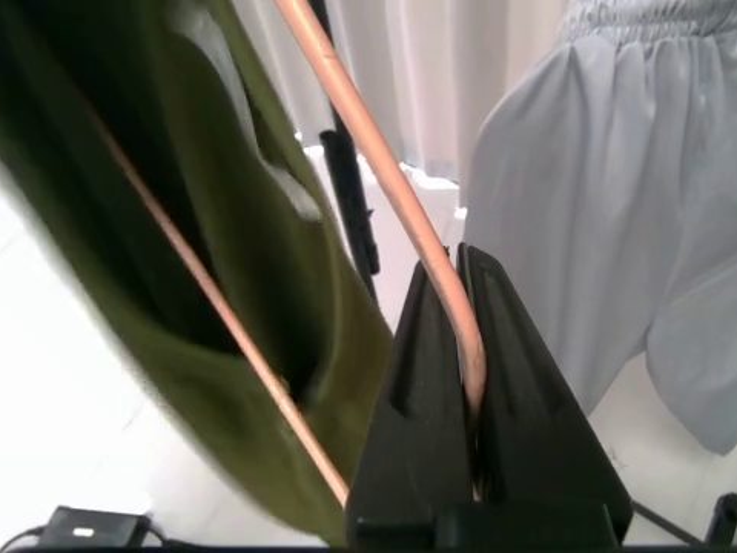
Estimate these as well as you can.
The photo places the point at (605, 163) at a depth of 0.341 m.
The z-distance from the camera to the point at (436, 174) is 1.718 m.
Looking at the point at (125, 444) and the point at (604, 109), what sits nearer the lens is the point at (604, 109).
The z-distance from the camera to the point at (559, 286) is 0.416 m.
